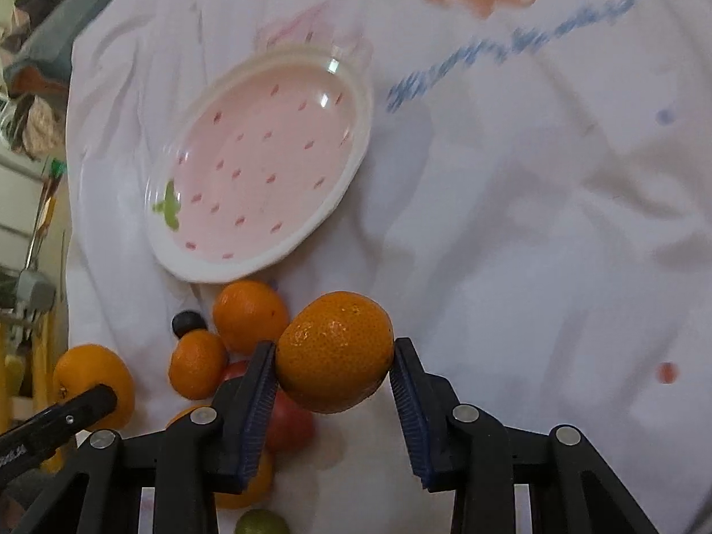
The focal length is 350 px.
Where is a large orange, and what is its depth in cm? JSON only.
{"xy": [334, 355], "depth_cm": 10.1}
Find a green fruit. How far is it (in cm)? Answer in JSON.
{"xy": [261, 533], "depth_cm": 13.9}
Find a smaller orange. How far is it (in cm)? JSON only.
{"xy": [200, 358], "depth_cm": 18.8}
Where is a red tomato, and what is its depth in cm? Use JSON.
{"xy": [289, 432], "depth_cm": 16.0}
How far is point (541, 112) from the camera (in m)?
0.163
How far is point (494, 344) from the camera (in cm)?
13.9
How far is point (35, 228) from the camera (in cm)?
177.3
